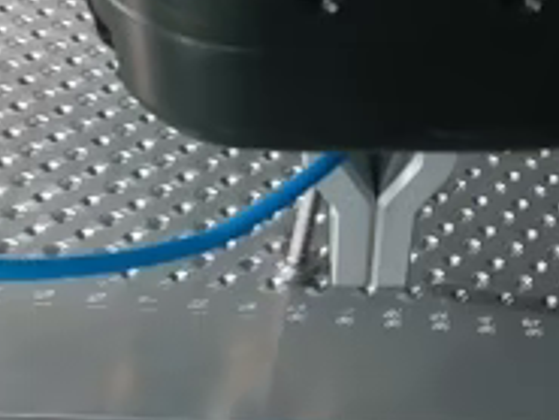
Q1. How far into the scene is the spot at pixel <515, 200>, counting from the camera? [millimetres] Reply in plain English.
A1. The depth is 438mm.

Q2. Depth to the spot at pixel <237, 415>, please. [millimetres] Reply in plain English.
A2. It's about 332mm away.

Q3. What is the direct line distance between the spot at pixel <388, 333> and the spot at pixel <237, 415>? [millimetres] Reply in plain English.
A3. Estimated: 74mm.

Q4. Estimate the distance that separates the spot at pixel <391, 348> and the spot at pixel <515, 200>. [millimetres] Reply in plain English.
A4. It's about 117mm.

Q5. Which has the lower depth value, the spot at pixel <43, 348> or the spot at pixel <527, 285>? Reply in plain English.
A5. That would be the spot at pixel <43, 348>.

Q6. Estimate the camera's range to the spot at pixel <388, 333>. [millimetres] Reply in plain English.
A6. About 369mm from the camera.

